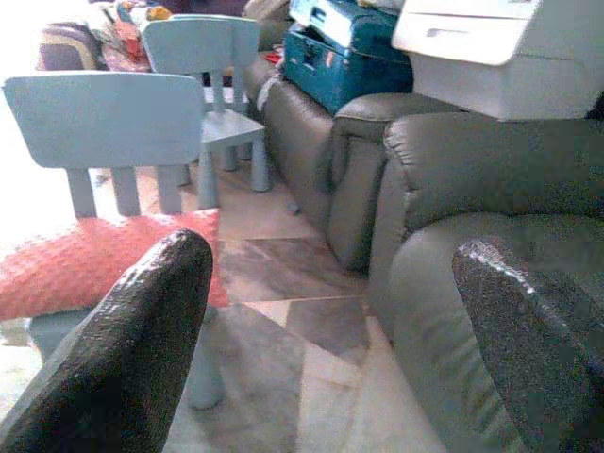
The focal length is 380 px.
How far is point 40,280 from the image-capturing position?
690 mm

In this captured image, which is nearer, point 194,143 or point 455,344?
point 455,344

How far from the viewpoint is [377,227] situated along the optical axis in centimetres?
97.1

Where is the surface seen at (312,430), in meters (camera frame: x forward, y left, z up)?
(0.861, -0.022, -0.470)

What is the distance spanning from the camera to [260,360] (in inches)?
39.29

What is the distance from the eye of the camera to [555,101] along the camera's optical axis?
0.893 meters

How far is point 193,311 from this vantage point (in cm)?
8.8

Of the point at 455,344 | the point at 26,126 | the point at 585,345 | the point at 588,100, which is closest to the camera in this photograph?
the point at 585,345

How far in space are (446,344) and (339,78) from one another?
778mm

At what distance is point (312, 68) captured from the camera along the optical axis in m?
1.276

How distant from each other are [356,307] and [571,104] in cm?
76.5

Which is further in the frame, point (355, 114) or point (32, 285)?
point (355, 114)

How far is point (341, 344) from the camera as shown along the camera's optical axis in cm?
105.4

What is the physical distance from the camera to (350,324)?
111.5cm

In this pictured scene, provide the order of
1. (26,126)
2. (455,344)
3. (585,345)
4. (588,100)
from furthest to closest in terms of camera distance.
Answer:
(588,100)
(26,126)
(455,344)
(585,345)

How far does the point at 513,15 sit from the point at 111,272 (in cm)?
89.9

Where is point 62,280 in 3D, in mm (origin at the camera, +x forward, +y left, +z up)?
(689, 431, -107)

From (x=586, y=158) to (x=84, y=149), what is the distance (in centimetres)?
108.8

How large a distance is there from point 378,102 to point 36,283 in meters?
0.820

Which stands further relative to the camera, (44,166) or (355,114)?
(355,114)

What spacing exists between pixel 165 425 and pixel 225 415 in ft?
2.980

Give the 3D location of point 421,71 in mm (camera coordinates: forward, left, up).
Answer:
(1021, -314, 397)

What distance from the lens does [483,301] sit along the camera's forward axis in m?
0.088
